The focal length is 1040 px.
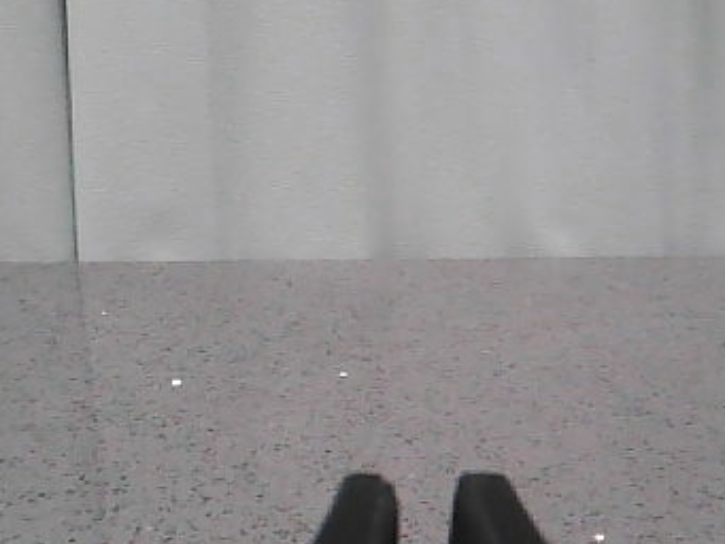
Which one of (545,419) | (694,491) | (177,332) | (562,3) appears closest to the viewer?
(694,491)

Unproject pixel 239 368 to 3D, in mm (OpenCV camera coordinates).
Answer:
(-56, 44, 479)

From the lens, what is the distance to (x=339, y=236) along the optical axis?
0.636 m

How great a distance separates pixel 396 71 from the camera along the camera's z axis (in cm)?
62.1

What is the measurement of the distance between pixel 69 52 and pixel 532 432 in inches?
13.37

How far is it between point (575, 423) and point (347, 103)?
26.8 centimetres

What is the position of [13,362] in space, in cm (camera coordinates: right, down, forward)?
(-15.7, 4.1, 48.8)

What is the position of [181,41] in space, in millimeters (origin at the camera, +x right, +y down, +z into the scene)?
(-98, -126, 579)

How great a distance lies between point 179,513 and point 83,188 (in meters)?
0.301

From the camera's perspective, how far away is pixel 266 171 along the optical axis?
616mm

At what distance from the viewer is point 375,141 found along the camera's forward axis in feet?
2.062

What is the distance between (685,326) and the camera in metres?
0.522

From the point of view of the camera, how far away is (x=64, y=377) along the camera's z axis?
0.472 m

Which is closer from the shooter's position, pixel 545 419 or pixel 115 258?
pixel 545 419

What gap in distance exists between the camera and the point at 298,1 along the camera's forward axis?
0.588 metres

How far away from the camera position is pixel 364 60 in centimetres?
61.0

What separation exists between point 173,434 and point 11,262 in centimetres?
26.5

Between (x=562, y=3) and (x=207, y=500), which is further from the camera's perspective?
(x=562, y=3)

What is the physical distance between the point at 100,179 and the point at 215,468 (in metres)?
0.273

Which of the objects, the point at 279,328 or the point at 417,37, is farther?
the point at 417,37

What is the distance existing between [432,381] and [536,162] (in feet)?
0.706

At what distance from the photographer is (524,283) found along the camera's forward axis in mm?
594

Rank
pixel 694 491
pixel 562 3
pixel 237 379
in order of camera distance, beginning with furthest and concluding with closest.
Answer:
pixel 562 3, pixel 237 379, pixel 694 491
